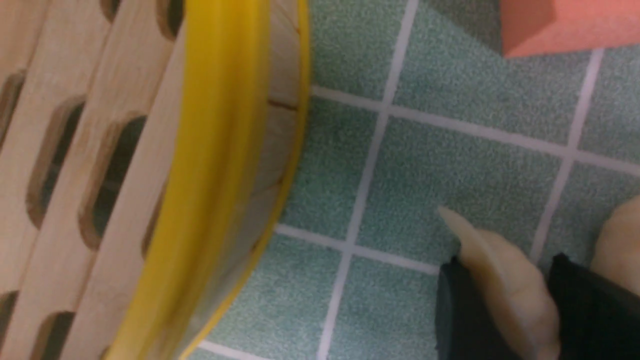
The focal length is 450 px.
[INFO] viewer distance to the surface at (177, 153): 0.06 m
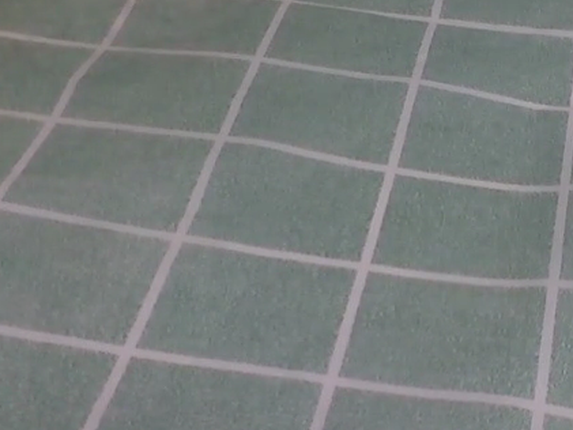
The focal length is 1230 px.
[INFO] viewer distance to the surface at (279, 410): 0.27 m
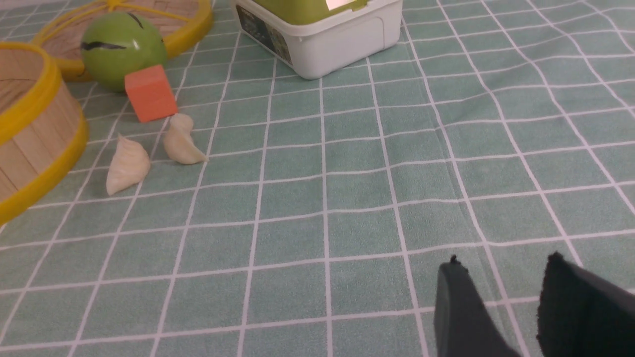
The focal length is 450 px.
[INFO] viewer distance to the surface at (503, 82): 0.39 m
